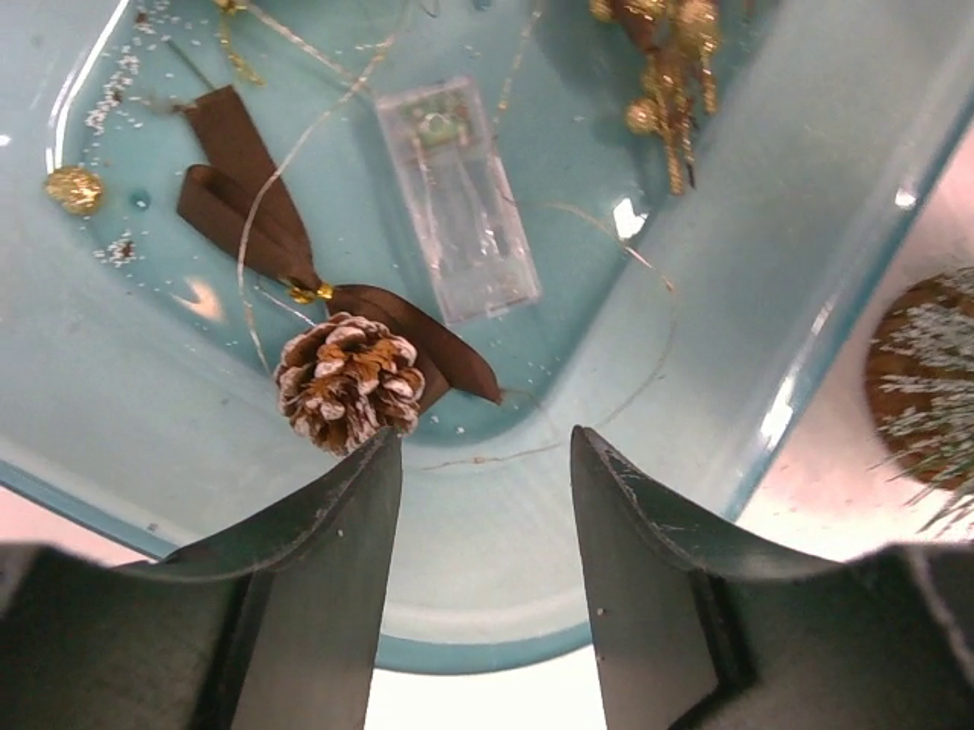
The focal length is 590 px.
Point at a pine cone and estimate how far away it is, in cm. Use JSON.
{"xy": [346, 376], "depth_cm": 17.5}
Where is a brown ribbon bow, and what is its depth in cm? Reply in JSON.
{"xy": [218, 193], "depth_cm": 19.7}
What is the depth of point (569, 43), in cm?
21.3
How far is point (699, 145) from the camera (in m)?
0.222
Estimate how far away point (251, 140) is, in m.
0.198
